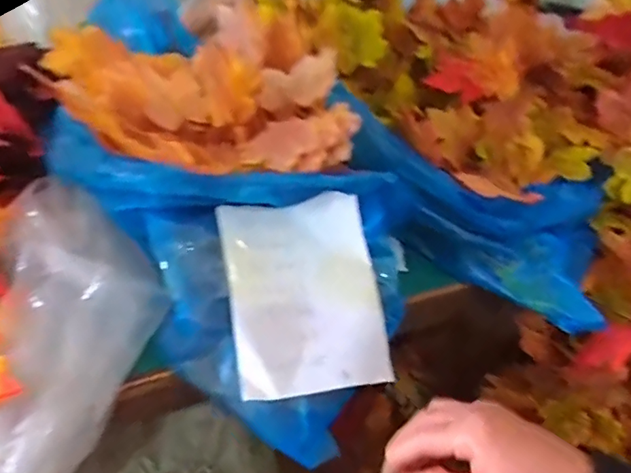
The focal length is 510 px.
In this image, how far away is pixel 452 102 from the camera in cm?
67.7

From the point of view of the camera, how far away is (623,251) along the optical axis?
604mm

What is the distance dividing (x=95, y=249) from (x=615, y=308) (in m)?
0.644

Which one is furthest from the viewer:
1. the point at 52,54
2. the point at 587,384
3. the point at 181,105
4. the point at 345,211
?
the point at 587,384

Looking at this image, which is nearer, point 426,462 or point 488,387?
point 426,462

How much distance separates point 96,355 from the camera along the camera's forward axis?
405 mm

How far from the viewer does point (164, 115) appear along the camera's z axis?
535mm

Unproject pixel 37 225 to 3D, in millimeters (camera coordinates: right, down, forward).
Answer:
(-232, -9, 430)

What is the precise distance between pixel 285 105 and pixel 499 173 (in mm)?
338

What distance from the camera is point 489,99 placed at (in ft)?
2.245

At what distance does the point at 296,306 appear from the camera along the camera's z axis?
0.447 metres

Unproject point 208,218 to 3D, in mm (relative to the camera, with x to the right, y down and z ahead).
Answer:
(-95, -16, 453)

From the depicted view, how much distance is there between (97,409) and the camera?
0.390m

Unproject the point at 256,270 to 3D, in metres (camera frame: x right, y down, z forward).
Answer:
(-0.052, 0.030, 0.450)

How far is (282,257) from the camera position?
46.7 centimetres

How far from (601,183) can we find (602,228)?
5.4 centimetres

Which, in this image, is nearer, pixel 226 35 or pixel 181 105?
pixel 181 105

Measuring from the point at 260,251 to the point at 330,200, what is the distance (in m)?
0.083

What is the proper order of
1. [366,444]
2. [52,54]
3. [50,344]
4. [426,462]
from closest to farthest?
[426,462]
[50,344]
[52,54]
[366,444]

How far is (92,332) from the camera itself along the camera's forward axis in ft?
1.345

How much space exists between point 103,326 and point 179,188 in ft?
0.419

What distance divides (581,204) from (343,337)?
332 mm

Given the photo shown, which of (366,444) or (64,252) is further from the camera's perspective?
(366,444)
